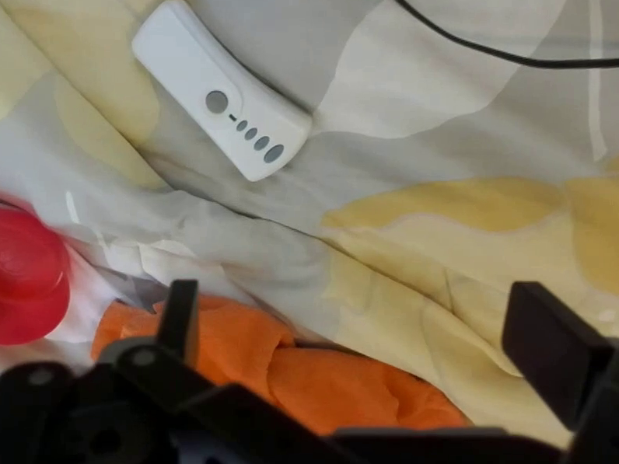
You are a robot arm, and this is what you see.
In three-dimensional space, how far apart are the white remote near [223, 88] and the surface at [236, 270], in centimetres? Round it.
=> About 15 cm apart.
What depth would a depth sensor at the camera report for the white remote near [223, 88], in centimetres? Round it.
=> About 37 cm.
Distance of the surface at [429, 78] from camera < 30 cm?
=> no
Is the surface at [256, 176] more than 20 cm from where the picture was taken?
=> yes
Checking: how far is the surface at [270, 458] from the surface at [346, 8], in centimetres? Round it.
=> Roughly 32 cm.
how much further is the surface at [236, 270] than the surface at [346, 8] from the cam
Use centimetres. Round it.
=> Approximately 10 cm.
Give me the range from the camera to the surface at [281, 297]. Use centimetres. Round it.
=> It's about 45 cm away.
